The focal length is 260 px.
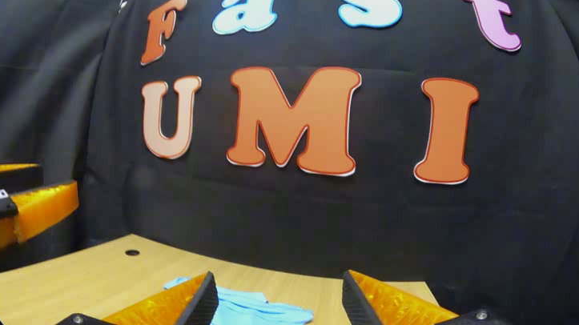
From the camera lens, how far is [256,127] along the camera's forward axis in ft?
2.181

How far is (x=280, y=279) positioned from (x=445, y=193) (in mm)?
515

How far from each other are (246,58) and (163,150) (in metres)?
0.412

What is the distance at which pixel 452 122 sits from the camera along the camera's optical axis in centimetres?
53.8

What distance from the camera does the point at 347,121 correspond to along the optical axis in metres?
0.607

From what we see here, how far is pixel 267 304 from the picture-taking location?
51.1 centimetres

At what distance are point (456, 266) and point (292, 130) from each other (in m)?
0.642

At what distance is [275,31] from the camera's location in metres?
0.638

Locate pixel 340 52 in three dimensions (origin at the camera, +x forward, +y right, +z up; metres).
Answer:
(0.600, 0.135, 0.321)

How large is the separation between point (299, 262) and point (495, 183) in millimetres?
598

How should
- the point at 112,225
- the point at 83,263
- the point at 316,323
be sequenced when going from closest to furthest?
the point at 316,323 < the point at 83,263 < the point at 112,225

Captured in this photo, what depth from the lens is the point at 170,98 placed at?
0.737m

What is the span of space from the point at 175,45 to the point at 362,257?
95.6cm

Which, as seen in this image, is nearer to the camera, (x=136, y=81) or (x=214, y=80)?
(x=214, y=80)

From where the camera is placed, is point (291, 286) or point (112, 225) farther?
point (112, 225)

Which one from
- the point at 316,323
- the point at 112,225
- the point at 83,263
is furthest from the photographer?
the point at 112,225

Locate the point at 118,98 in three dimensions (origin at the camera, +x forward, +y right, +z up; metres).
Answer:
(0.829, -0.677, 0.292)

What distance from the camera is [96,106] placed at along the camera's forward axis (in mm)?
817

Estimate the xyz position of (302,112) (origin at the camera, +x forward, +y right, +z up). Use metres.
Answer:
(0.631, 0.033, 0.142)

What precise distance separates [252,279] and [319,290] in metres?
0.188

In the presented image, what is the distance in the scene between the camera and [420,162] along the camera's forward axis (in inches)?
22.41

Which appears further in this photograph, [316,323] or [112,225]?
[112,225]

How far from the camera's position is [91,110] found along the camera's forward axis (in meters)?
0.835
